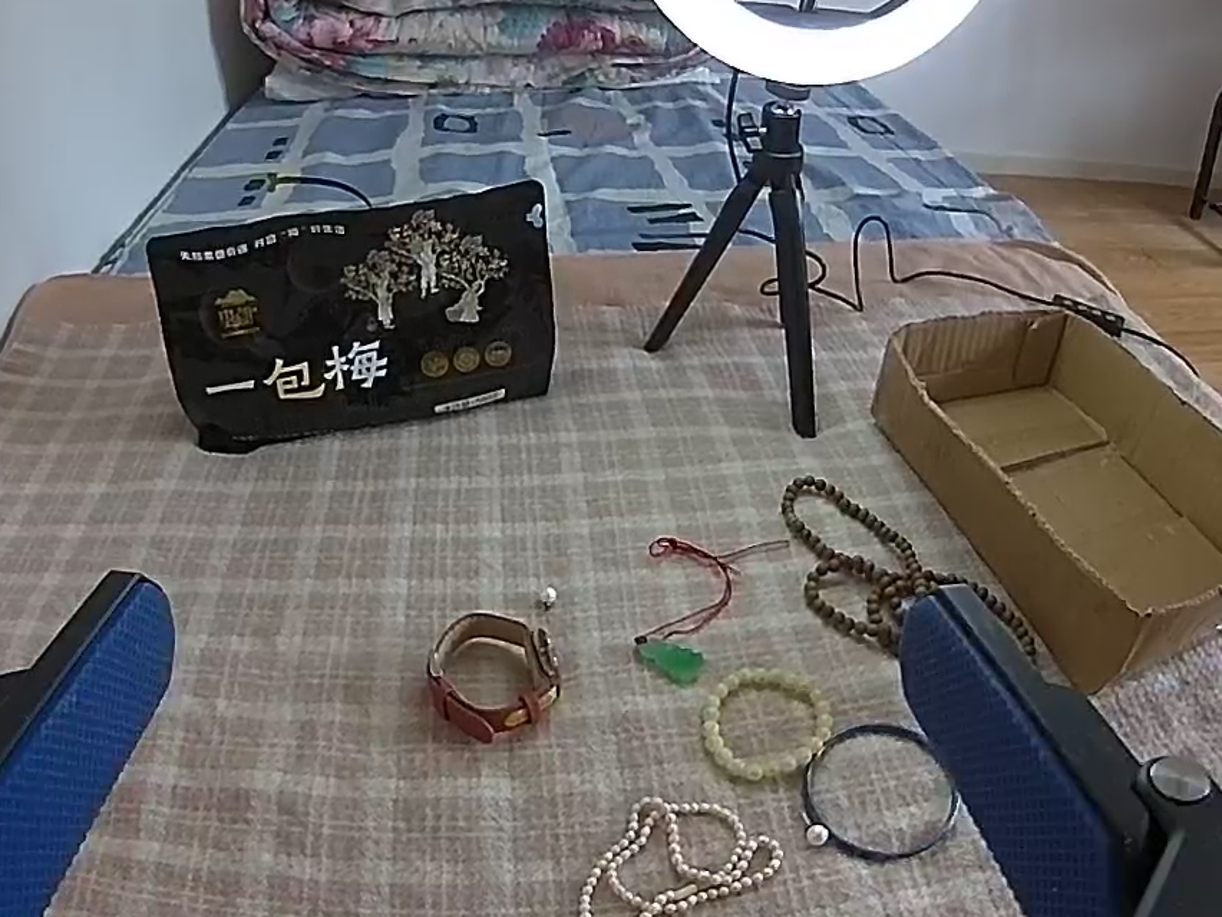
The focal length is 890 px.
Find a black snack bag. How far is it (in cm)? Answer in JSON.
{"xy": [297, 326], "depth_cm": 50.6}
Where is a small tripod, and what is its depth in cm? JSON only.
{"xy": [776, 170], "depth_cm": 52.1}
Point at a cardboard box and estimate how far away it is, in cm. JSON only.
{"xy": [1126, 527], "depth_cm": 42.6}
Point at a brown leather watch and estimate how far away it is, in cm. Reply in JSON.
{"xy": [481, 721], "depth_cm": 34.5}
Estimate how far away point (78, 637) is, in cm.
8.8
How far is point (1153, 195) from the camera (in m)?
1.823
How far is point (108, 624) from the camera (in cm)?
9.1
